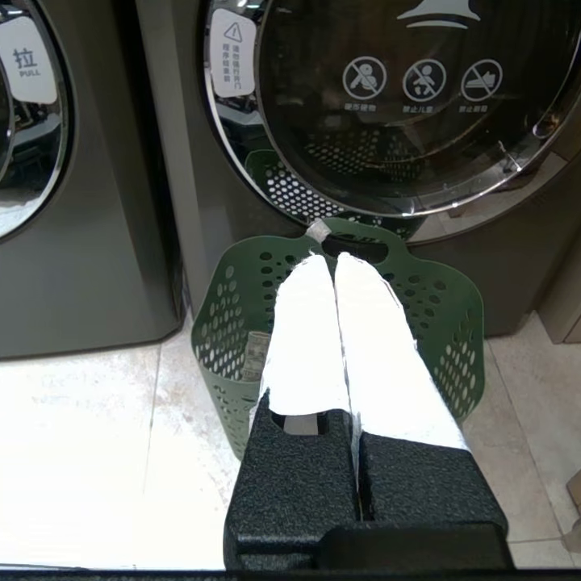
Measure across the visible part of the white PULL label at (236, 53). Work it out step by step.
True size ≈ 5.0 cm
Endpoints: (209, 52), (252, 54)
Size in the image = √((252 - 209)² + (54 - 52)²) = 43 px
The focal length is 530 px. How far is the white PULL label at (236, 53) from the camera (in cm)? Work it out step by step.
Depth = focal length × true size / size in the image = 530 × 5.0 / 43 = 61.6 cm
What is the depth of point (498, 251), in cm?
87.2
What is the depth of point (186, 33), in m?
0.59
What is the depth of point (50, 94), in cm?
64.1
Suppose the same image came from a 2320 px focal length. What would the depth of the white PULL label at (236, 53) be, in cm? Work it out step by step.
Depth = focal length × true size / size in the image = 2320 × 5.0 / 43 = 269.8 cm
